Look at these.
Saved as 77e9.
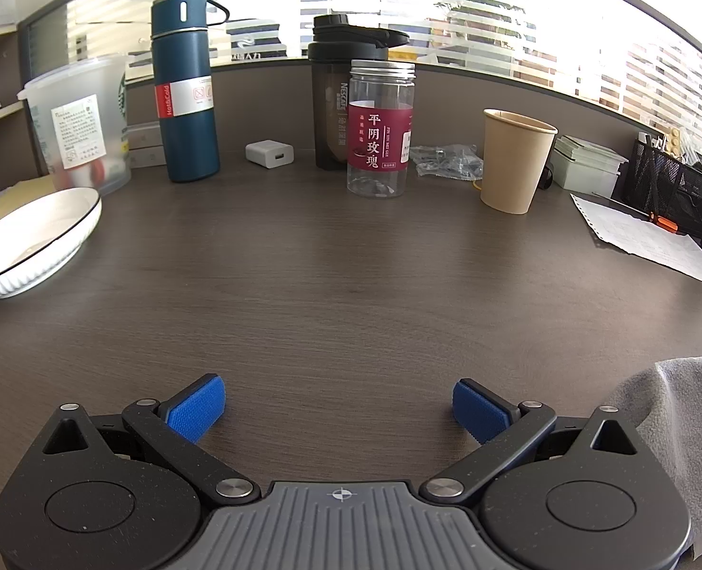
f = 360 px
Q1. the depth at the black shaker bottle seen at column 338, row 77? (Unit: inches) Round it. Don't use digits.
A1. Thirteen inches.

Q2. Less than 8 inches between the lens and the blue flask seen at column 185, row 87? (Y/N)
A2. N.

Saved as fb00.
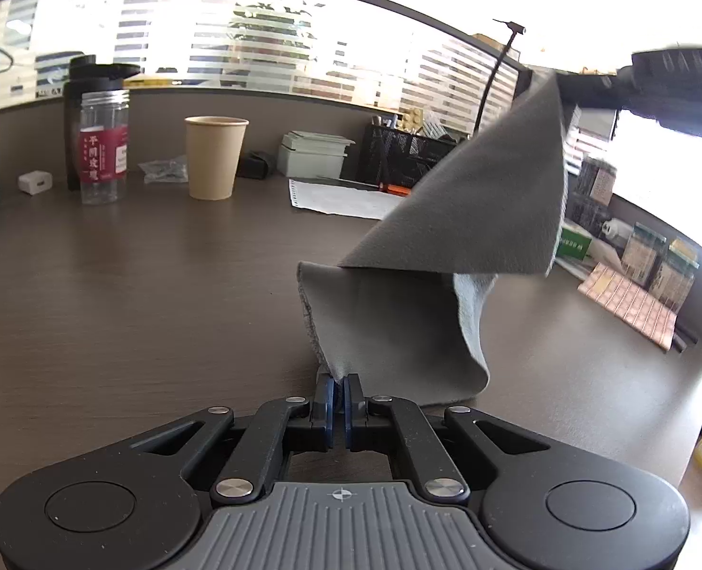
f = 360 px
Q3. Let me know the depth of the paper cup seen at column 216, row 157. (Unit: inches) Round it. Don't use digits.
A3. Fourteen inches.

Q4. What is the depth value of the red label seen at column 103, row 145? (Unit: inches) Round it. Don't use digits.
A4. Twelve inches.

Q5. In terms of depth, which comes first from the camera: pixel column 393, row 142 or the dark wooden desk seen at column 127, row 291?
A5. The dark wooden desk seen at column 127, row 291.

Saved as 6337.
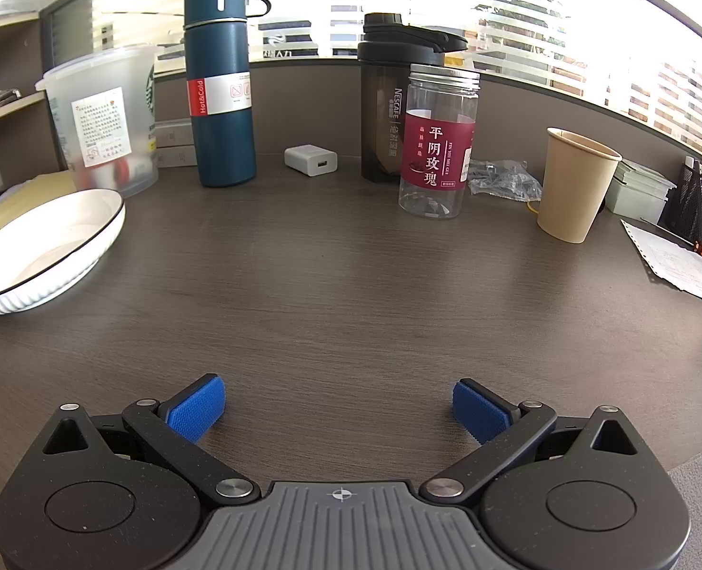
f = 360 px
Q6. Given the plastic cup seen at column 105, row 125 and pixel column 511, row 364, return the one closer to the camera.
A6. Pixel column 511, row 364.

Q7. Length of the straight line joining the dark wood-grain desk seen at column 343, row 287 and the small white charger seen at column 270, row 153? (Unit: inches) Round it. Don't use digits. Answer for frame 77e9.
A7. Ten inches.

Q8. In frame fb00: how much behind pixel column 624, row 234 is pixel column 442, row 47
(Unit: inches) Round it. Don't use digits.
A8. Three inches.

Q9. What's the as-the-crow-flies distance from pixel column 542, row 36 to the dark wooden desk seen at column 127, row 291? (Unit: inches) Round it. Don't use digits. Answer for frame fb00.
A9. One hundred ninety-two inches.

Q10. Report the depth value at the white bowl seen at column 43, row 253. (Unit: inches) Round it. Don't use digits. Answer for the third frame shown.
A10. Ten inches.

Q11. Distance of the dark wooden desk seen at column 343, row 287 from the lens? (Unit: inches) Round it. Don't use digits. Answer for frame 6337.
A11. Nine inches.

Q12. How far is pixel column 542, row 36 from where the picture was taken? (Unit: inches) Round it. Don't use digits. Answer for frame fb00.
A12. One hundred twenty-two inches.

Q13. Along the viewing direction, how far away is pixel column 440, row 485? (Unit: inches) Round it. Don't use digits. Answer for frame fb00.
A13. Two inches.

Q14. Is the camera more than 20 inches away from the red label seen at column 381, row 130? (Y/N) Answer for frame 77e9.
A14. N.

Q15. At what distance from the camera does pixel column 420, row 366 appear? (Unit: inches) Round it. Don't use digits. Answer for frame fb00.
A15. Seven inches.

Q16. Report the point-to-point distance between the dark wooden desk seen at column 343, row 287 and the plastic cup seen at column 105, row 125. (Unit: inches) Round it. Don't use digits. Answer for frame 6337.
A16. Thirteen inches.

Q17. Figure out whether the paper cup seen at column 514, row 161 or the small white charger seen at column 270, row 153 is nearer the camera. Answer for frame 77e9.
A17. The paper cup.

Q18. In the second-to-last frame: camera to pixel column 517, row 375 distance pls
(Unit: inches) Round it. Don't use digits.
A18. Eight inches.

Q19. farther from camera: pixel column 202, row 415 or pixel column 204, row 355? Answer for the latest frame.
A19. Pixel column 204, row 355.

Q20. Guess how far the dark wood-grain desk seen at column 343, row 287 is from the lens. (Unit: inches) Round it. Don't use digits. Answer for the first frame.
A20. Nine inches.

